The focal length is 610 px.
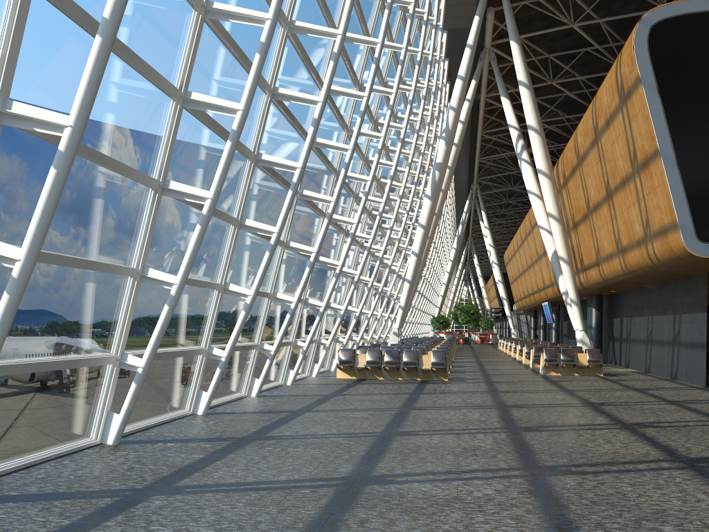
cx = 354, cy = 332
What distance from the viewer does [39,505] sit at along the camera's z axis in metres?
5.10

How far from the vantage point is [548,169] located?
75.4 ft

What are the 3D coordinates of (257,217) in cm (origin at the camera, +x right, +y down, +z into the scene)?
(-178, -209, 1117)

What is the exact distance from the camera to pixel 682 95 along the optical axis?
1765cm

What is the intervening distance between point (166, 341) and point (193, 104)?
11.0 ft

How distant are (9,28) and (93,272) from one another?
2.63 m

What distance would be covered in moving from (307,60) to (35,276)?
7369mm

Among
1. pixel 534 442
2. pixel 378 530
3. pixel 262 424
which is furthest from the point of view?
pixel 262 424

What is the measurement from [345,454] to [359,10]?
1077cm

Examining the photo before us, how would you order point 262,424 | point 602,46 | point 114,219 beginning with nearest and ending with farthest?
point 114,219 → point 262,424 → point 602,46

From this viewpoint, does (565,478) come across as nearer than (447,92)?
Yes

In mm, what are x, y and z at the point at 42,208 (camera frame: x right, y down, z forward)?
(-2461, -979, 4816)

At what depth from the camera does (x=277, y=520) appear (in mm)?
4763

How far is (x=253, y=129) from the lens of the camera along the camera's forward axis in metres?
9.98

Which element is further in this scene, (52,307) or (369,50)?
(369,50)

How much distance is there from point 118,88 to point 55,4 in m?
1.17

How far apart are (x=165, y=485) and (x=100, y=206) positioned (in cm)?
311

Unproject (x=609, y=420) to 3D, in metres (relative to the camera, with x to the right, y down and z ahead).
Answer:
(4.23, 1.47, 10.12)

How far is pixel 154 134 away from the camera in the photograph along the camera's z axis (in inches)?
286

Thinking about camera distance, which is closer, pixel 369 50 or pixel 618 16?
pixel 369 50

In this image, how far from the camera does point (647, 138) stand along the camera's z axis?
13417 mm

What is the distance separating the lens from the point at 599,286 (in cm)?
2225

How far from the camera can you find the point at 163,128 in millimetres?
7423
